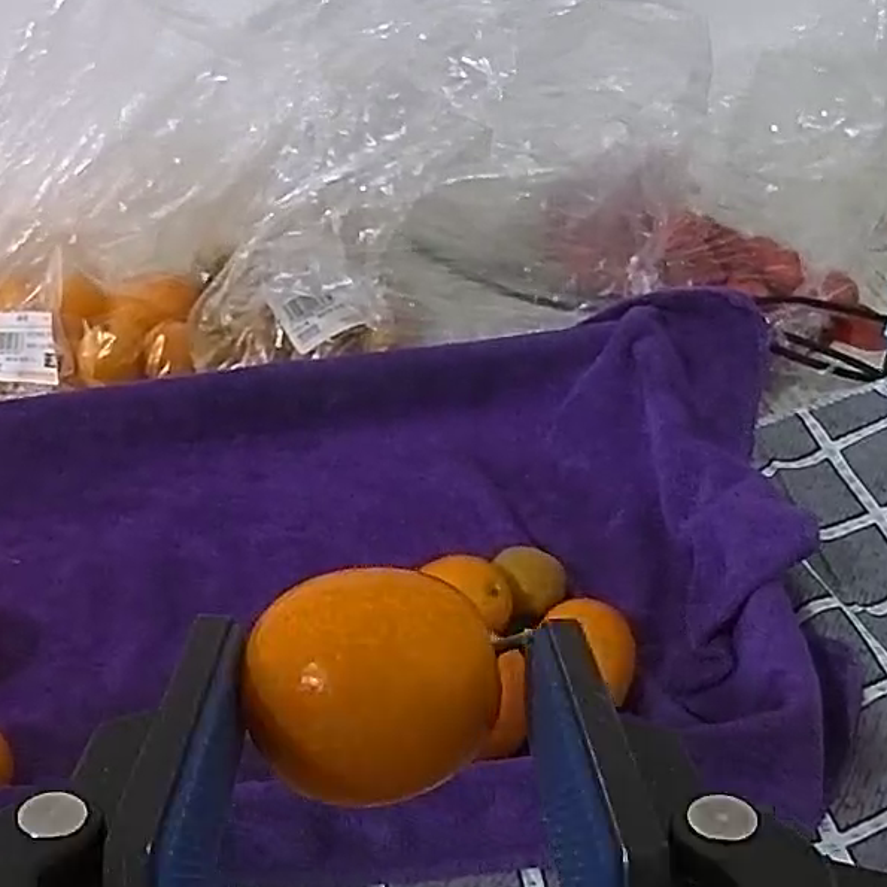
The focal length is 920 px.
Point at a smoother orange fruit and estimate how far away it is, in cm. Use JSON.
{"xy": [373, 689], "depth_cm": 10.4}
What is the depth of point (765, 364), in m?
0.38
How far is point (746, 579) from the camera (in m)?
0.25
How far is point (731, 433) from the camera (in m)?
0.35
